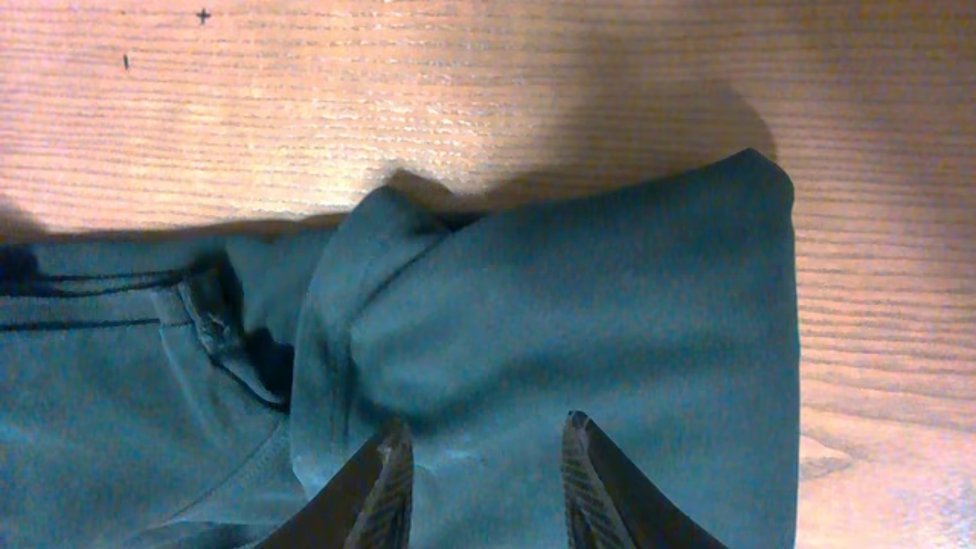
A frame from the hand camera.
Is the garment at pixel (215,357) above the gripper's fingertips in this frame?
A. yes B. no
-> A
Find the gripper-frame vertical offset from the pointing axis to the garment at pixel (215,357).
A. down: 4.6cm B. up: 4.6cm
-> A
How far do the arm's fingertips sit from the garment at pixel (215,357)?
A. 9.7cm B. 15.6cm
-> B
